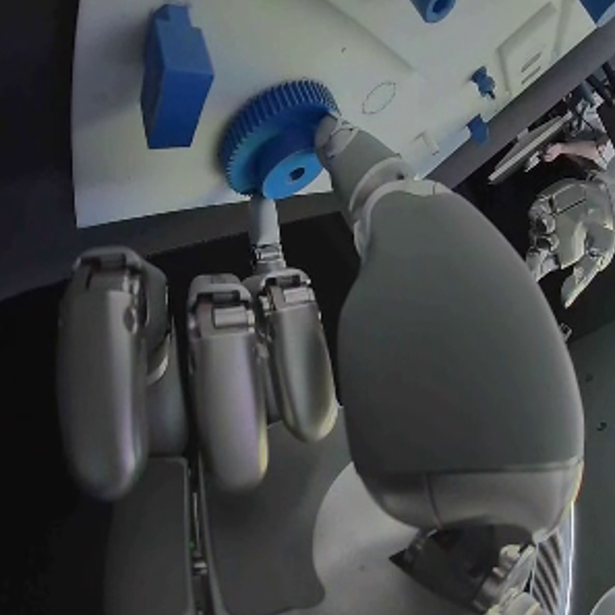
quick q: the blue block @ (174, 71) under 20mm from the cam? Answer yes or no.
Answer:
No
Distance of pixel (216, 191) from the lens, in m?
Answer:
0.142m
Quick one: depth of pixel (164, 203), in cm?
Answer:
12.7cm
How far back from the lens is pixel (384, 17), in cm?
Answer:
6.8cm
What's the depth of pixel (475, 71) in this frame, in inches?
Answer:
5.8in
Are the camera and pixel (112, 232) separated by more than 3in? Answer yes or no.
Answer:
Yes
